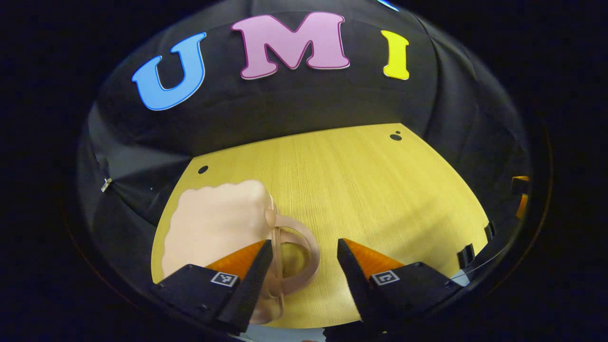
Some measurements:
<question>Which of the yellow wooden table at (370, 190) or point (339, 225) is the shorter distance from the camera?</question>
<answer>point (339, 225)</answer>
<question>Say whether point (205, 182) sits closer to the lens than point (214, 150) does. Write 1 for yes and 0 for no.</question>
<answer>1</answer>
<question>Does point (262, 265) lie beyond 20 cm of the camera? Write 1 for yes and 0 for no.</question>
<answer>0</answer>
